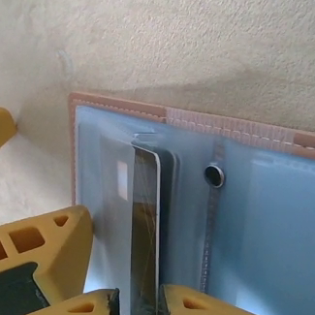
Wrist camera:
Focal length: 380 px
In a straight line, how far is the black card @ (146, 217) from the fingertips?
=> 2.9 cm
